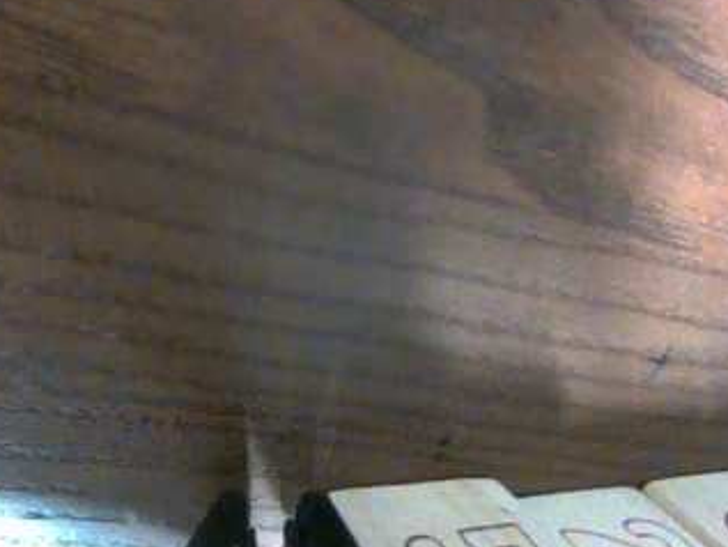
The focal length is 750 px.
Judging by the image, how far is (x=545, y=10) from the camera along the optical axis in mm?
87

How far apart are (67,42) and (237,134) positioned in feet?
0.06

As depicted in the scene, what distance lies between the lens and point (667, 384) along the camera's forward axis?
0.408 feet

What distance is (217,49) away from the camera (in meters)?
0.07

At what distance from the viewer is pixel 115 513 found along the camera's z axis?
88 mm

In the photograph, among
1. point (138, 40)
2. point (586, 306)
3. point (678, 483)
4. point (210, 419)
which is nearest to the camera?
point (138, 40)

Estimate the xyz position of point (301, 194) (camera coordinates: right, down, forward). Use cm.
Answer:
(-0.7, -0.9, 8.2)

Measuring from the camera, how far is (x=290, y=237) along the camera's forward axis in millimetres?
84

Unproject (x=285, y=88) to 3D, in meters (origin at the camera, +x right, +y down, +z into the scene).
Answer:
(-0.008, -0.019, 0.077)

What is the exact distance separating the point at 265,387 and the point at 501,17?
0.166 feet

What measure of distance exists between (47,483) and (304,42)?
0.188ft

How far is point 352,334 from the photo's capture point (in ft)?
0.31

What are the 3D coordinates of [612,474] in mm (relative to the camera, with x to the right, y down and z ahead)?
(40, 33, 128)

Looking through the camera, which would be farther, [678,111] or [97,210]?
[678,111]

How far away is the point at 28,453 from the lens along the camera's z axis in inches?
3.16

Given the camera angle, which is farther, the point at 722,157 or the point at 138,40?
the point at 722,157

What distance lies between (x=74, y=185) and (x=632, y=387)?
0.294 feet

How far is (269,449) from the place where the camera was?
9.5cm

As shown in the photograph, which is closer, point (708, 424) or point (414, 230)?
point (414, 230)

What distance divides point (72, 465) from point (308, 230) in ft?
0.13

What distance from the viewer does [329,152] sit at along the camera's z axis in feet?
0.27

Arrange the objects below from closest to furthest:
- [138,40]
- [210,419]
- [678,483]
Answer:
[138,40] < [210,419] < [678,483]

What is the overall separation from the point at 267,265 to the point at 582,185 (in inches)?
1.70
